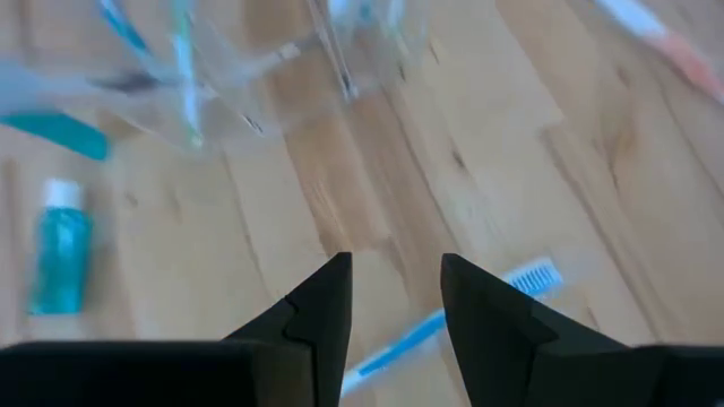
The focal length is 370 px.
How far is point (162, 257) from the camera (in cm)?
25.0
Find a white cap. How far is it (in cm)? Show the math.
Location: (63, 190)
Edges: (63, 207), (65, 180)
Span in the image = sqrt((65 - 63)^2 + (207 - 180)^2) = 27 px
Physical span: about 1.9 cm
Depth = focal length * physical span / span in the image = 370 * 1.9 / 27 = 26.0 cm
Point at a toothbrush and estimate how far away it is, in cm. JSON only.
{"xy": [536, 278], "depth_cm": 21.0}
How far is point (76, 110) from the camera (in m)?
0.29
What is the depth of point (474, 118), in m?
0.24
